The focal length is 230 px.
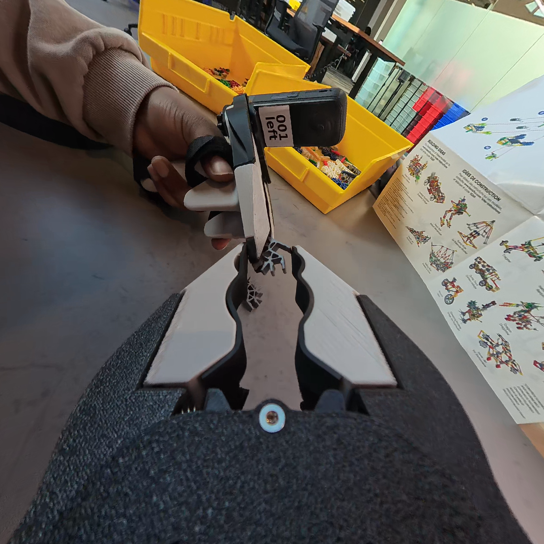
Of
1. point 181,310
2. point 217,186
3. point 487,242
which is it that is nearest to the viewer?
point 181,310

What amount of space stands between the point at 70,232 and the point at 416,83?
5.88m

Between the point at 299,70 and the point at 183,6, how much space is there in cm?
23.7

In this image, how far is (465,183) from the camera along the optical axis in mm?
306

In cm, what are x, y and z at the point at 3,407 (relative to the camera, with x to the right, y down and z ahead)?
(-13.7, 6.9, 11.7)

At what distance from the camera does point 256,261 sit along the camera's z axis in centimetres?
14.6

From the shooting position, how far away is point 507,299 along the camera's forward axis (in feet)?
0.88

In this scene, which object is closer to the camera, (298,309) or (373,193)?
(298,309)

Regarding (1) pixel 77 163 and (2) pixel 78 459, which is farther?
(1) pixel 77 163

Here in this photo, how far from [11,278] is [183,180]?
13.4cm

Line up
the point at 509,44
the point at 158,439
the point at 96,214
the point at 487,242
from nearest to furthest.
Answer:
the point at 158,439, the point at 96,214, the point at 487,242, the point at 509,44

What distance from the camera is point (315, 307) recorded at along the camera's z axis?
0.09 metres

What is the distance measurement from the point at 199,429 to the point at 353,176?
52.3cm

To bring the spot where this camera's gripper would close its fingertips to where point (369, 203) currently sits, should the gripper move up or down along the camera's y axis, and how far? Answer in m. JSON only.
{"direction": "up", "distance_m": 0.126}

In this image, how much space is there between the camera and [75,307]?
0.509 ft

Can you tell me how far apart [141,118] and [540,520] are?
1.640 feet

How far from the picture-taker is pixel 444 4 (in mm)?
3539

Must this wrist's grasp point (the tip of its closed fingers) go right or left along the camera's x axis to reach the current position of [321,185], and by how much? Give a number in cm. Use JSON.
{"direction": "right", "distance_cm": 7.0}

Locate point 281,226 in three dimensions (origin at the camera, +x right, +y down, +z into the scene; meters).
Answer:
(0.013, -0.061, 0.302)

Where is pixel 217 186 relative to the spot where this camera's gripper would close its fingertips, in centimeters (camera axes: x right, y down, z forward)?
(-4.0, -4.8, 1.4)

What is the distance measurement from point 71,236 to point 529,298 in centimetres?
45.3

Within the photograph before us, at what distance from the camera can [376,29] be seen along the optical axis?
4722 mm

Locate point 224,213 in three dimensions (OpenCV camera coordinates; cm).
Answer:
(-4.1, -5.1, 19.8)

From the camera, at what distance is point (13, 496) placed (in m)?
0.10

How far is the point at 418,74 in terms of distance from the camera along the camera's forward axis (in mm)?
3870

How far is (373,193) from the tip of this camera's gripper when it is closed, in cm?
44.1
